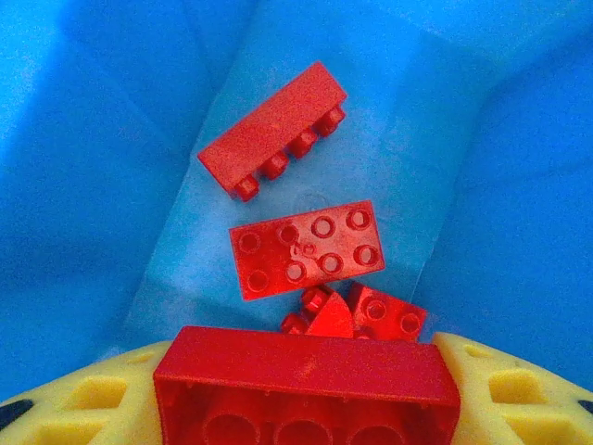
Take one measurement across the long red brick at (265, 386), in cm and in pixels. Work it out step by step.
Physical size: about 5.9 cm
Endpoints: (155, 386), (456, 386)
Size in pixels = 456 - 155 = 301 px
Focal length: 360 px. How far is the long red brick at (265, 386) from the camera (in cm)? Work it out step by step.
Depth = focal length * physical size / size in pixels = 360 * 5.9 / 301 = 7.1 cm
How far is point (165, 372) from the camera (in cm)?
7.2
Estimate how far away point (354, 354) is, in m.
0.075
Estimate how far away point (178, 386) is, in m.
0.071
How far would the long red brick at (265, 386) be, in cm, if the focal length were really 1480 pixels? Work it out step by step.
Depth = focal length * physical size / size in pixels = 1480 * 5.9 / 301 = 29.0 cm
